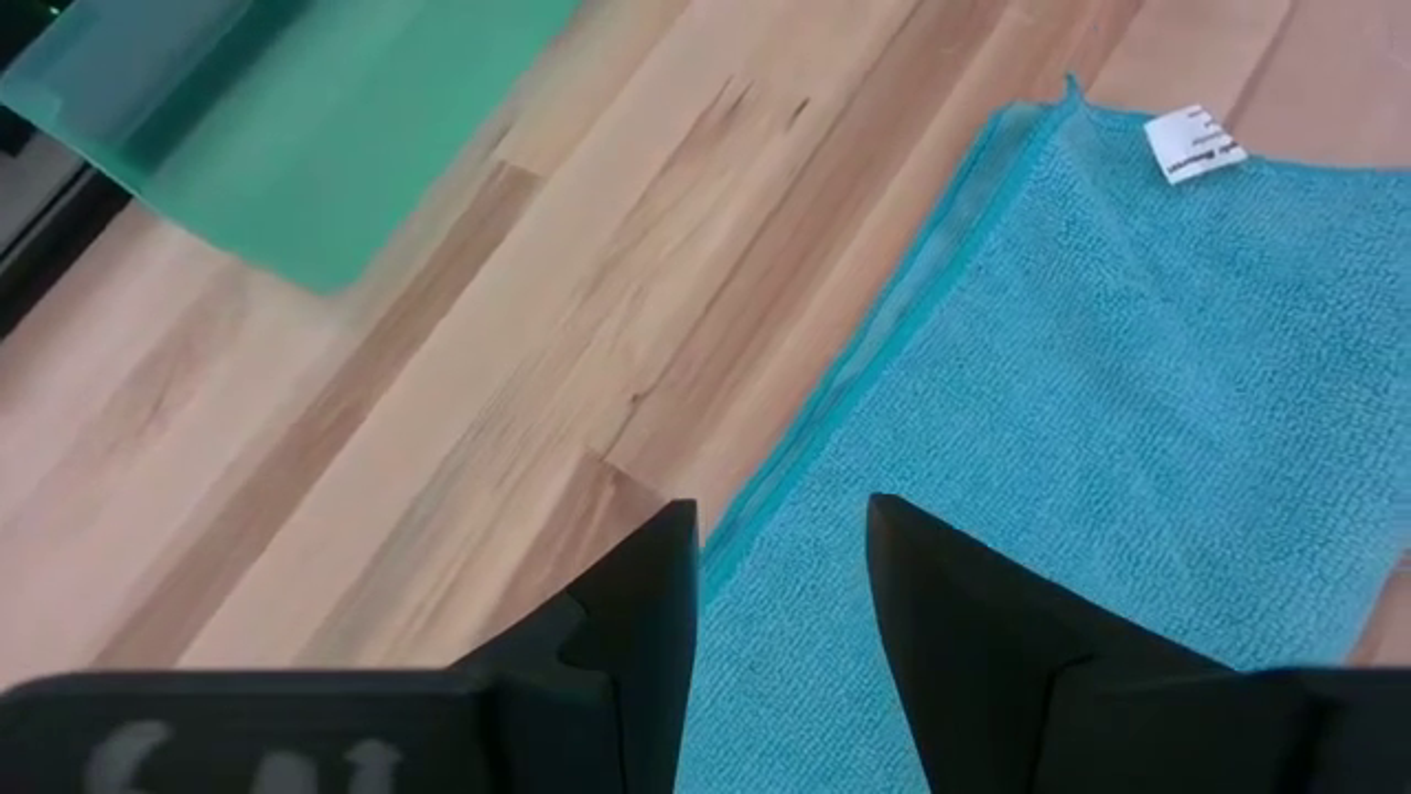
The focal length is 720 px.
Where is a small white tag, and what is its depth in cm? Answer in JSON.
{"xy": [1193, 144], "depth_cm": 22.0}
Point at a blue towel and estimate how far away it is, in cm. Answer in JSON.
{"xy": [1114, 384], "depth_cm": 20.9}
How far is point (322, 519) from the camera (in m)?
0.266
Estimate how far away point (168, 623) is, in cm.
26.7
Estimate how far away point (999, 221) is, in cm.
23.6
